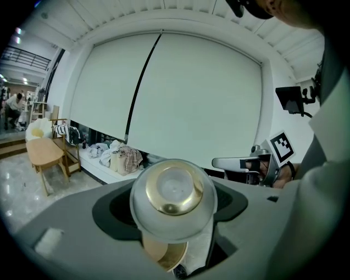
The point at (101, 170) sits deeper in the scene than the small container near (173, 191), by 84 centimetres.
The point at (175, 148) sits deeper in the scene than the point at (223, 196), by 95 centimetres.
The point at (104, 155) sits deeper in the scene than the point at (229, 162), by 70 centimetres.
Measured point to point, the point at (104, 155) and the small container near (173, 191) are 120 centimetres apart.
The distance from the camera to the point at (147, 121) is 99 centimetres.
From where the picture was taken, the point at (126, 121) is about 99 centimetres away.
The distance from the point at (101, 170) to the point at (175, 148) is 113 centimetres.
